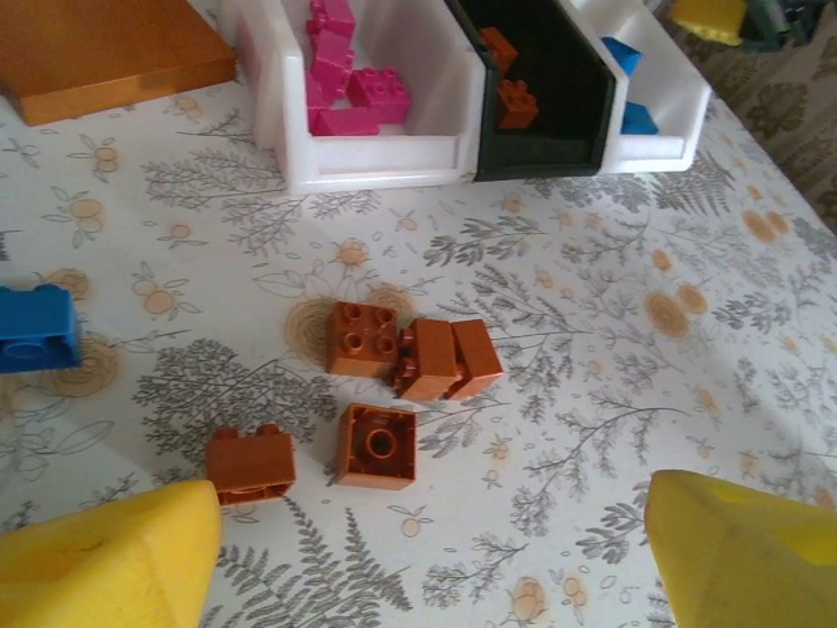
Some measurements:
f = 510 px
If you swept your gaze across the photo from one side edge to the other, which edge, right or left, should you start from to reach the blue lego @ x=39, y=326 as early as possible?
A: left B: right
A
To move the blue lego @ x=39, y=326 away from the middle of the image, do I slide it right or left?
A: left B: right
A
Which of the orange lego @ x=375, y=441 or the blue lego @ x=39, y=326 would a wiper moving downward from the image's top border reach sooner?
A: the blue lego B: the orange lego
A
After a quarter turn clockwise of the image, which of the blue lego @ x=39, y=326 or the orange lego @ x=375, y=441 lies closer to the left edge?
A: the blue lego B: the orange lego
B
